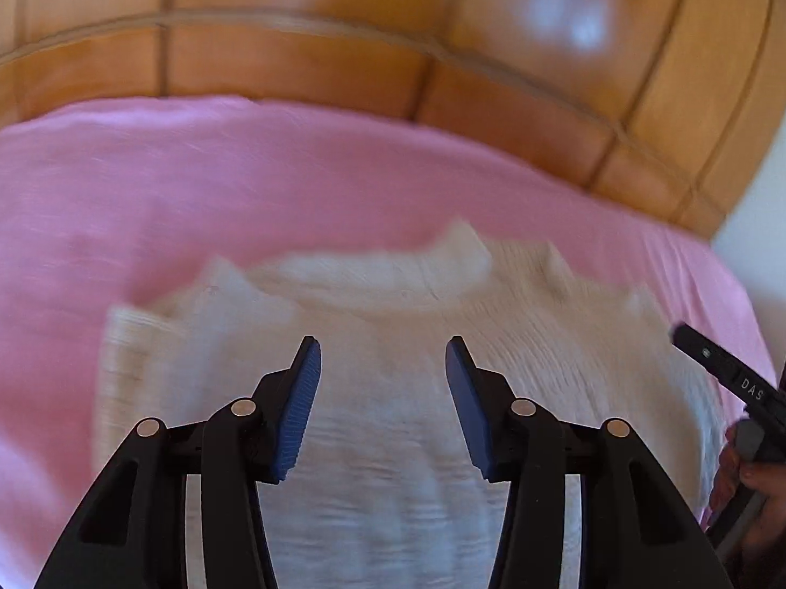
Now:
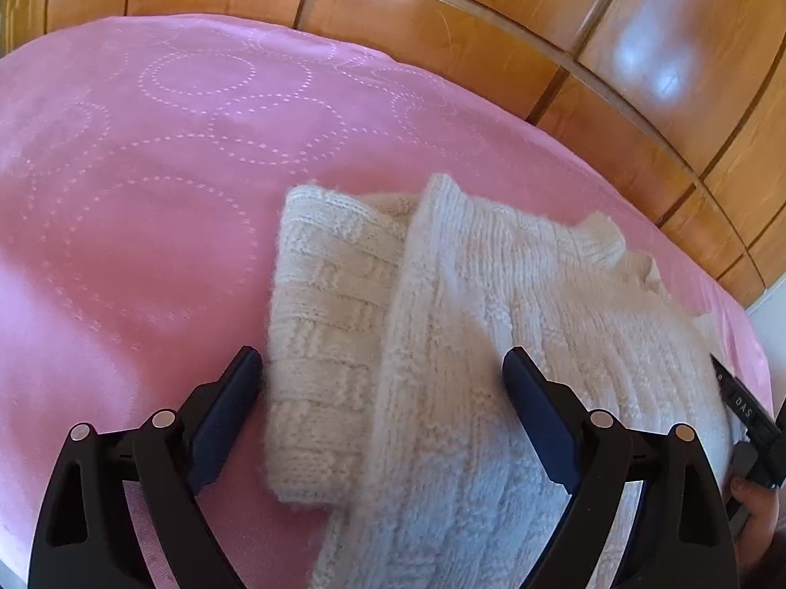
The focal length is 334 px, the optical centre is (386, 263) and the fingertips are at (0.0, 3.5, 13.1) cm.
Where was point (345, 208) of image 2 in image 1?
[135, 322]
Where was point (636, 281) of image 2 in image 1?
[523, 287]
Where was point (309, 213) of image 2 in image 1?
[118, 332]
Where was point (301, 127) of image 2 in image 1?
[136, 228]
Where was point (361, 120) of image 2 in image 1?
[193, 199]
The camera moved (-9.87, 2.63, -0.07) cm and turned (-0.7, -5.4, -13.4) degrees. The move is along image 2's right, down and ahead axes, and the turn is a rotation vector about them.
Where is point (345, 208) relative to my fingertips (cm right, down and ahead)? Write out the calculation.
In image 1: (135, 322)
Lens distortion: too large to triangulate
Depth ≈ 15.7 cm
Right of the camera = (x − centre x) × depth / focal length = (345 − 386) × 15.7 / 334 = -1.9 cm
Down from the camera = (y − centre y) × depth / focal length = (208 − 263) × 15.7 / 334 = -2.6 cm
Offset = (right, down, depth) − fingertips = (-1.9, -2.6, 15.7) − (0.0, 3.5, 13.1) = (-1.9, -6.1, 2.6) cm
Between the fingers? no
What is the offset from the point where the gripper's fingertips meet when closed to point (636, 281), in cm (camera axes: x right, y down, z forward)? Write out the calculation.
In image 1: (523, 287)
Lens distortion: too large to triangulate
Depth ≈ 23.1 cm
Right of the camera ≈ 21.9 cm
Down from the camera ≈ 1.5 cm
Offset = (right, down, depth) − fingertips = (21.9, 1.5, 23.1) − (0.0, 3.5, 13.1) = (21.9, -2.0, 10.0) cm
Between the fingers? no
